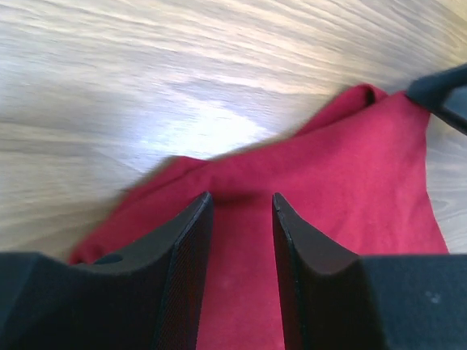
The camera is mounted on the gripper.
jaw tip to the red cloth seen at (351, 174) distance = 9 cm
